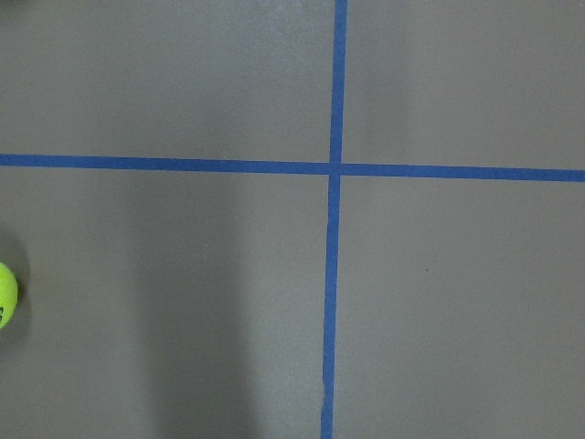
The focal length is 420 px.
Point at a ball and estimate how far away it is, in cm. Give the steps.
Location: (9, 287)
Endpoints: (8, 268), (8, 320)
Size in the image = 320 - 268 = 52 px
Physical size: about 4.1 cm
Depth = focal length * physical size / size in the image = 420 * 4.1 / 52 = 33.1 cm
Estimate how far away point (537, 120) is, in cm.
35.7
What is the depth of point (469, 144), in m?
0.357
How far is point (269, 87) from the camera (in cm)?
35.4
